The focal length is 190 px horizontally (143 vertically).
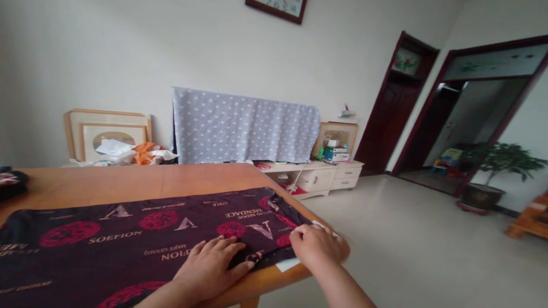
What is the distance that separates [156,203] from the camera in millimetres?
587

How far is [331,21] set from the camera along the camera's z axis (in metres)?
1.862

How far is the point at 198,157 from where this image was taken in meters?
1.594

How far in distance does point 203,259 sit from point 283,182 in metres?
1.833

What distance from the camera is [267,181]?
2.864 feet

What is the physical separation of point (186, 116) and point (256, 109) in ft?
1.819

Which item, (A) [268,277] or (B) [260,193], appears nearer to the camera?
(A) [268,277]

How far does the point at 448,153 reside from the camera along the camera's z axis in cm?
435.6

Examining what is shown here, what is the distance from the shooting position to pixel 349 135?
2729 millimetres

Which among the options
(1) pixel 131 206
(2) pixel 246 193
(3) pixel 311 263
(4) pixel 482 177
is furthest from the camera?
(4) pixel 482 177

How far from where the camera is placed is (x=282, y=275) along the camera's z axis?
1.270 ft

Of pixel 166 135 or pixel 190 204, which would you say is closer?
pixel 190 204

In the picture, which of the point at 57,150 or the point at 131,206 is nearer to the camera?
the point at 131,206

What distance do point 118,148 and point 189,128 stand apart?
1.852 feet

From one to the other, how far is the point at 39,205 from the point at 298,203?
76.3 centimetres

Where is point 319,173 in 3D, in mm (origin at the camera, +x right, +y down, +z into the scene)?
(469, 266, 2060)

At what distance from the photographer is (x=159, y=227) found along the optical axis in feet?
1.562

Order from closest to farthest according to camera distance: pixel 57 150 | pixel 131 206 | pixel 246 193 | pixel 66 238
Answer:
pixel 66 238, pixel 131 206, pixel 246 193, pixel 57 150

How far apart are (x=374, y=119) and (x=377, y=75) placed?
0.866 meters

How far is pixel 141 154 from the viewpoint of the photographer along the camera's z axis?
1364mm

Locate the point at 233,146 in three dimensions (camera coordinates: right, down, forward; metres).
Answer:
(-0.355, -0.080, 1.665)

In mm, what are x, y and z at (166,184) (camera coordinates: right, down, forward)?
(-412, 156, 725)

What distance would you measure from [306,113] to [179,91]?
1.111 meters
